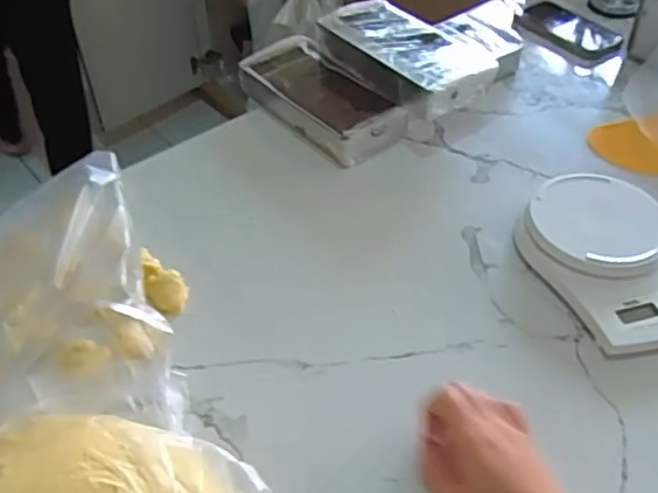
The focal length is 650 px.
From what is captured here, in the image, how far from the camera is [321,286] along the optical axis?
1.994 feet

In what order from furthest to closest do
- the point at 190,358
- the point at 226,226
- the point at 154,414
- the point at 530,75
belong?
1. the point at 530,75
2. the point at 226,226
3. the point at 190,358
4. the point at 154,414

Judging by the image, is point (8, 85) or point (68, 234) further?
point (8, 85)

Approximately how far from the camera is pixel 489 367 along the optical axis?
1.758 feet

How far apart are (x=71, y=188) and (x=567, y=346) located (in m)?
0.477

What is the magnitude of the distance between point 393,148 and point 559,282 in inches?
9.98

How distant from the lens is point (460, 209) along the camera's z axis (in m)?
0.669

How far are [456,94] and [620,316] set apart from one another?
0.947ft

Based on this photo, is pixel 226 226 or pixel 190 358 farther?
pixel 226 226

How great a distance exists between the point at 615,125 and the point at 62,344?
64.2 centimetres

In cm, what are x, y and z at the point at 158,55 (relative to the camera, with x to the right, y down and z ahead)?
(-52.1, -58.2, 196.4)

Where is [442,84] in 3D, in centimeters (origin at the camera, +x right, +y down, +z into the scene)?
(11.9, -17.0, 68.3)

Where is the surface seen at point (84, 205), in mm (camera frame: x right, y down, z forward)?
(-237, -40, 626)

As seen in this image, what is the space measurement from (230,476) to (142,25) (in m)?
1.721

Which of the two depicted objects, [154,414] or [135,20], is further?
[135,20]

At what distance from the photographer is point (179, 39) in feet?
6.425

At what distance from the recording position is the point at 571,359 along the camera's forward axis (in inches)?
21.34

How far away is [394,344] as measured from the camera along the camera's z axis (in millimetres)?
557

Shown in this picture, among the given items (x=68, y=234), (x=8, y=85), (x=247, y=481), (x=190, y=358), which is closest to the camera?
(x=247, y=481)

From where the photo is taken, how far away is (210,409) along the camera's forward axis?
51.2cm

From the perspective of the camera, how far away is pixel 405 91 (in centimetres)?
70.2

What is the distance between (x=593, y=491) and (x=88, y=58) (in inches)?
69.16

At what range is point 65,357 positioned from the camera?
525 millimetres
